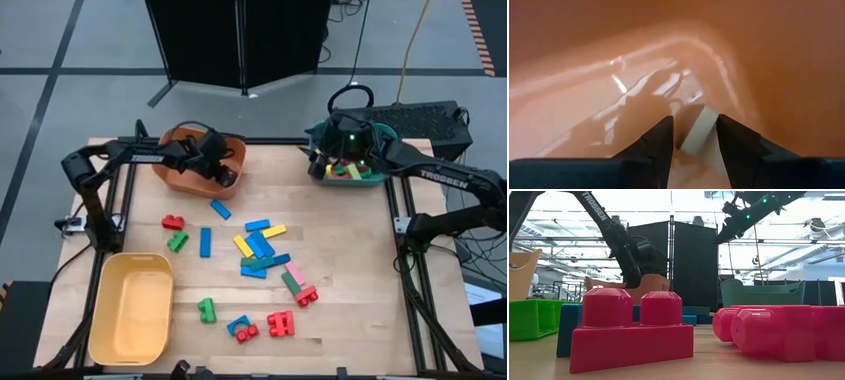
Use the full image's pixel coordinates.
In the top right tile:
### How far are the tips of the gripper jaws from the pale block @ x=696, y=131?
0.5 cm

